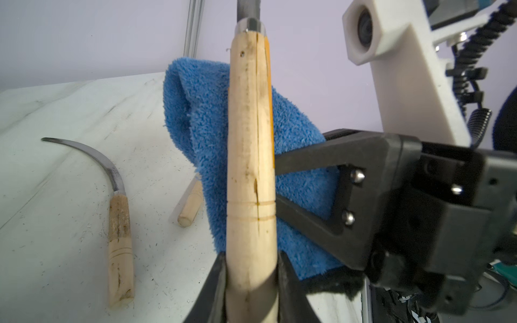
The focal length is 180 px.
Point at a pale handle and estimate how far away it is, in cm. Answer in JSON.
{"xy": [121, 278], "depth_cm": 19.1}
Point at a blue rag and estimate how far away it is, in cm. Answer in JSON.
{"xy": [196, 82], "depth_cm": 10.2}
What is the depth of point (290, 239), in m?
0.106
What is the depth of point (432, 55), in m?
0.081
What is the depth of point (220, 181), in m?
0.101
